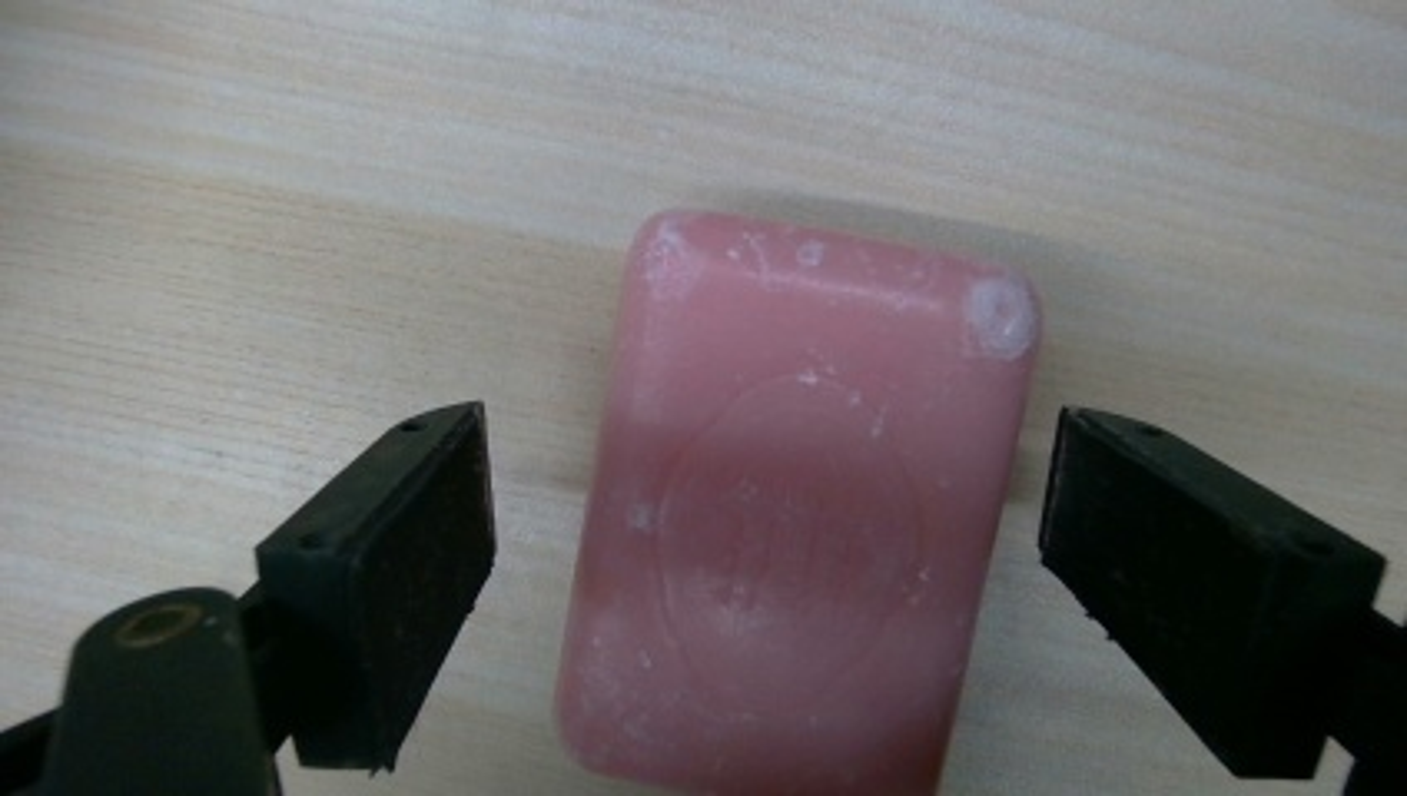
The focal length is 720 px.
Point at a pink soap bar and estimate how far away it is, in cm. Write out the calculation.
Position in the image: (824, 373)
Endpoints: (594, 484), (990, 550)
Apparent span = sqrt((990 - 594)**2 + (550 - 484)**2) = 401 px
Real span ~ 4.9 cm
Distance = focal length * real span / apparent span = 720 * 4.9 / 401 = 8.8 cm
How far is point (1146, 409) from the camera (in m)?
0.112
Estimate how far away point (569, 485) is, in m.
0.121
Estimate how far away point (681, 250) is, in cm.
8.7
